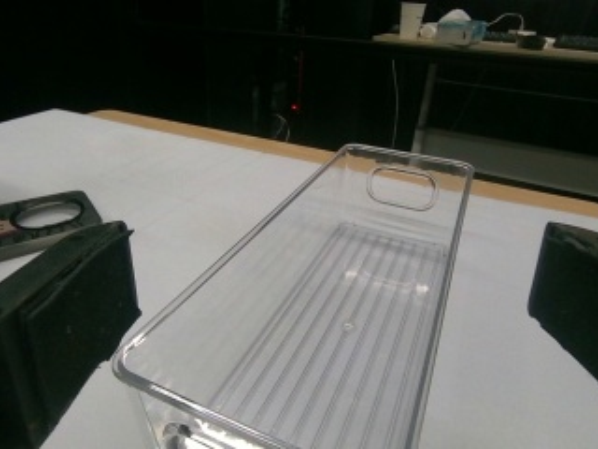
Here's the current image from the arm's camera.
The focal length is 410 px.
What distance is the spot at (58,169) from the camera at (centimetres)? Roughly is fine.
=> 45cm
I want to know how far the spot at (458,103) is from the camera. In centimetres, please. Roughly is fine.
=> 168cm
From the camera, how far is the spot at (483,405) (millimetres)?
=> 206mm
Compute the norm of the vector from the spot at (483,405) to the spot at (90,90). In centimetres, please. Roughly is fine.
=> 166cm
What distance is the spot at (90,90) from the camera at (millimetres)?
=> 1494mm
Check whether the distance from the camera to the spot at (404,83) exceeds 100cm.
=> yes
